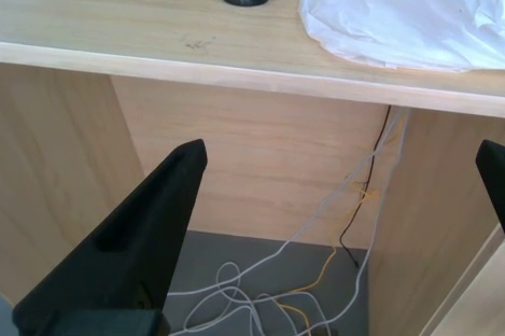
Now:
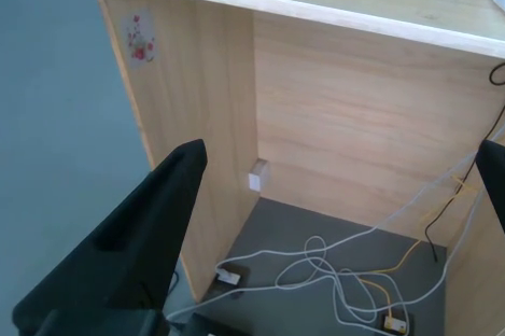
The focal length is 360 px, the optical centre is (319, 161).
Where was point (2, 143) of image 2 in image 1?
out of view
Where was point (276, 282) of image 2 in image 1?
[184, 325]
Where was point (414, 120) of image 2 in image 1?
[302, 129]
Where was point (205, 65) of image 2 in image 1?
[18, 103]
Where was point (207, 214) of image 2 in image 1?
hidden
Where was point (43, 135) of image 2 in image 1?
out of view
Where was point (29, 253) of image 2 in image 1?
out of view
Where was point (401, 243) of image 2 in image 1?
[318, 255]
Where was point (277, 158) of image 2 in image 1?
hidden
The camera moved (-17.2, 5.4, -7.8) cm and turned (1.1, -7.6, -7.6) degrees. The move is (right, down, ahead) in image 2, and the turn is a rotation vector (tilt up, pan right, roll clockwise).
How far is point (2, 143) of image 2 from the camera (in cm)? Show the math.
In image 1: out of view, so can't triangulate
Depth ≈ 144.8 cm
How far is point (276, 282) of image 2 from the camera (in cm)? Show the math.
In image 1: (184, 325)
Lens distortion: small
Without the rotation = (184, 325) rotated by (-1.1, 7.6, 7.6) degrees = (215, 311)
Disparity in x = 215 - 276 = -61 px
Pixels from centre = 215 - 319 = -104 px
Depth = (focal length × move right - pixels from centre × move ahead) / disparity = (360 × (-17.2) - (-104) × (-7.8)) / (-61) = (-6192 - 811.2) / (-61) = -7003.2 / (-61) = 114.8 cm
